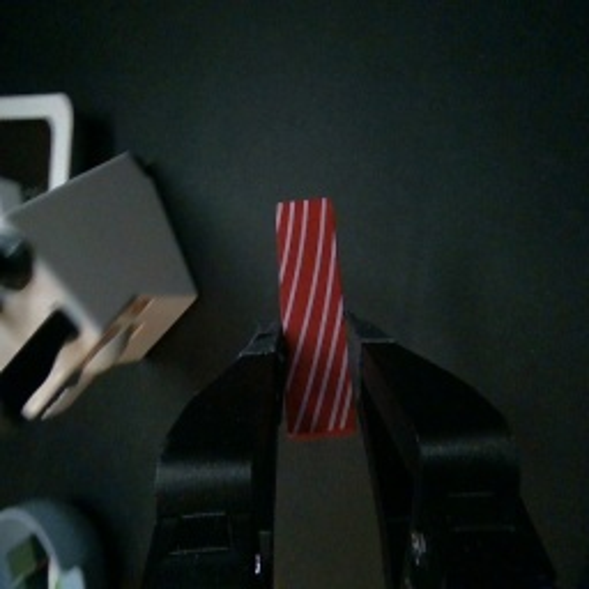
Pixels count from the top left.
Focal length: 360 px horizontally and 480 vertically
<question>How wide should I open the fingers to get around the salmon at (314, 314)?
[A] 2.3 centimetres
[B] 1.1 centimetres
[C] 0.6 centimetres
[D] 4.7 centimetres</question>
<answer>A</answer>
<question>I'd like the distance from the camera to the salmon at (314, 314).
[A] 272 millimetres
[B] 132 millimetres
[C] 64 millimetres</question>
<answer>B</answer>
